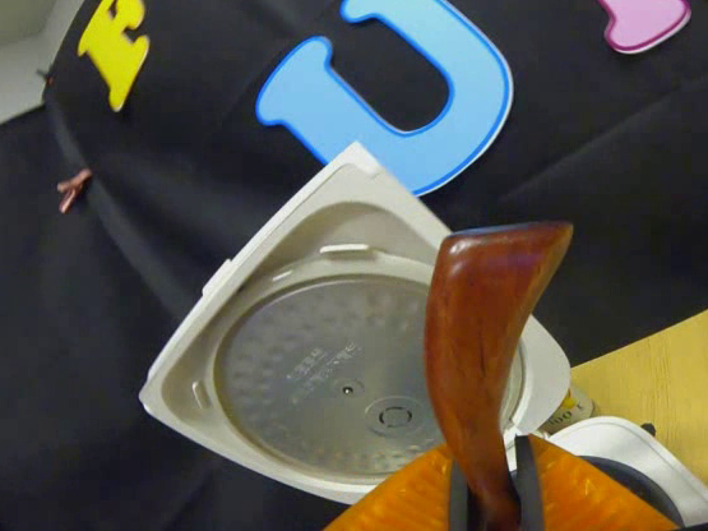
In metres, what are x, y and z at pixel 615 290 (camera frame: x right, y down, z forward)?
(0.344, 0.041, 0.462)

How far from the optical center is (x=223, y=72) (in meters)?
0.540

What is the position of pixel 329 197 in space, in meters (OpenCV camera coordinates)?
(-0.012, -0.036, 0.190)

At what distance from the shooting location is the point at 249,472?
849 mm

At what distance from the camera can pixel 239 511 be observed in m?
0.772

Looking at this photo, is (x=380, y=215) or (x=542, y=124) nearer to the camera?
(x=380, y=215)

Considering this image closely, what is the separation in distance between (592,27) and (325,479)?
0.558m

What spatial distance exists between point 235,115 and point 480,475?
23.56 inches

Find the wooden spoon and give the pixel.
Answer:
[477,347]

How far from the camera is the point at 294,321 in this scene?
22.9 centimetres

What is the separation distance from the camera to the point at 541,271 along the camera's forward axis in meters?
0.080

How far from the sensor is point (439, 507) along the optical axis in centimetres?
8.9

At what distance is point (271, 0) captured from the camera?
1.539 feet

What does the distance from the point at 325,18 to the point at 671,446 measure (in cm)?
70.7

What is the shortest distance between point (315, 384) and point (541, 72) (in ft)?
1.389

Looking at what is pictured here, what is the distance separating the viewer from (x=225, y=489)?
0.799 m

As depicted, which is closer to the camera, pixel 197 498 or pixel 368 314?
pixel 368 314

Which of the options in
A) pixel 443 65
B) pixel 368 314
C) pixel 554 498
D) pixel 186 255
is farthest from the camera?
pixel 186 255
